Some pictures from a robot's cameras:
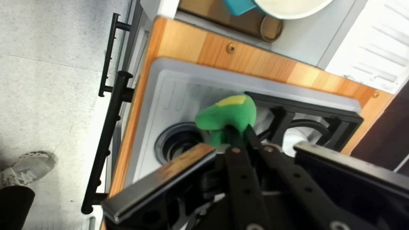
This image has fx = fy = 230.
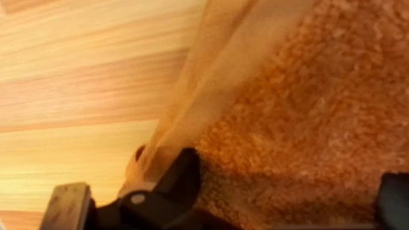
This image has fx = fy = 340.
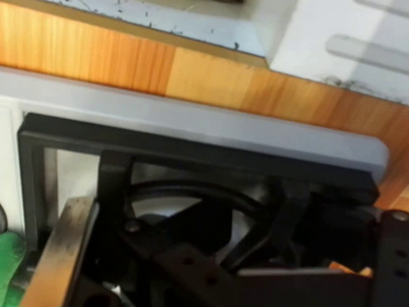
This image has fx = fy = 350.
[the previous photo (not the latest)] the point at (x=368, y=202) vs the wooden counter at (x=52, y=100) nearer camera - The point at (x=368, y=202).
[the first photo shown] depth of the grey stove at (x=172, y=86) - 0.166 m.
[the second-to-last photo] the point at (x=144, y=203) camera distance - 0.106 m.
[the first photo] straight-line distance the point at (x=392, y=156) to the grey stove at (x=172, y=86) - 0.262 m.
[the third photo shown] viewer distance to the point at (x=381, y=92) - 0.138 m.
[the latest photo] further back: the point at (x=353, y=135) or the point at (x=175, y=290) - The point at (x=353, y=135).
